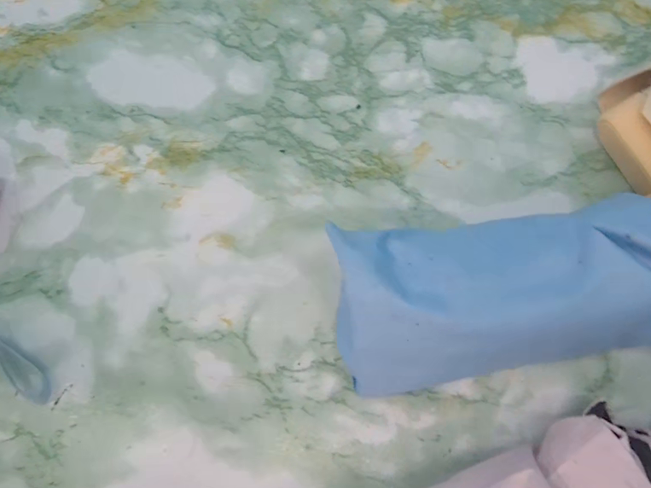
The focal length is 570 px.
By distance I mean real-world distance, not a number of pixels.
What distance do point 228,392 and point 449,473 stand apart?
111 millimetres

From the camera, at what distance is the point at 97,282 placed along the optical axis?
314mm

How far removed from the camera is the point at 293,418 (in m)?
0.280

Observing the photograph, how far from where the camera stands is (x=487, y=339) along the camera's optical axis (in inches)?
9.63

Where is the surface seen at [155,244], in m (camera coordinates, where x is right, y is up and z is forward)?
(-0.092, 0.001, 0.317)

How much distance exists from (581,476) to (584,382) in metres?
0.065

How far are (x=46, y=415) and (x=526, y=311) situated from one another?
0.237 meters

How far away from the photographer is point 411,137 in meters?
0.319

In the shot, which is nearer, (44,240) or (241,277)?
(241,277)

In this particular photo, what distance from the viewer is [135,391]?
29.3 centimetres

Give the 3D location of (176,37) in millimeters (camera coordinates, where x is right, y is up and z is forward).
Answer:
(-93, 122, 358)

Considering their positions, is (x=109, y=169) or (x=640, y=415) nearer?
(x=640, y=415)

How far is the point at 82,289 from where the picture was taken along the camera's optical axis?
12.34 inches

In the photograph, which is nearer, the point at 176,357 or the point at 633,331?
the point at 633,331

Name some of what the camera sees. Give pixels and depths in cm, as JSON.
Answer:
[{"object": "blue sleeve", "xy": [519, 297], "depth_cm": 23.9}]

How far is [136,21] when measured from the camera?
0.366 m

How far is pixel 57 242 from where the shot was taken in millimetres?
324

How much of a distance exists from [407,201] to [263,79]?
11.3cm
